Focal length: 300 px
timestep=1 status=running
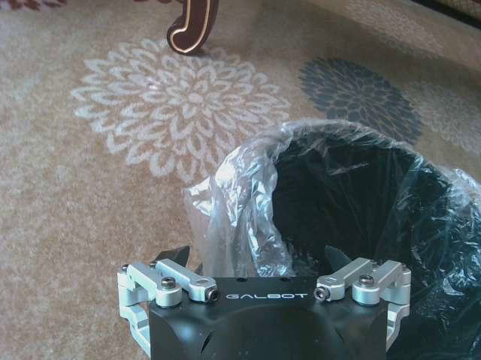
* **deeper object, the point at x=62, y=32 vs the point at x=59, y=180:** point at x=62, y=32
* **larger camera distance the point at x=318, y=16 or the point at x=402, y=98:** point at x=318, y=16
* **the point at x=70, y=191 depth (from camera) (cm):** 43.1
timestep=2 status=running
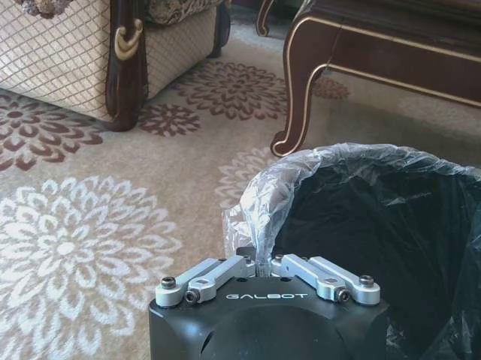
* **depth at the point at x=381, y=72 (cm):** 72.5
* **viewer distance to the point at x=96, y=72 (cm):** 76.3
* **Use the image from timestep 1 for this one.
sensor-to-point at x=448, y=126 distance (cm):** 86.9
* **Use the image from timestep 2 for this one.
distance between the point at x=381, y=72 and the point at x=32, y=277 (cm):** 87.9
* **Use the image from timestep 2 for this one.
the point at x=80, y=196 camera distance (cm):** 70.8
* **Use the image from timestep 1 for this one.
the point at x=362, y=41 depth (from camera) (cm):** 105.7
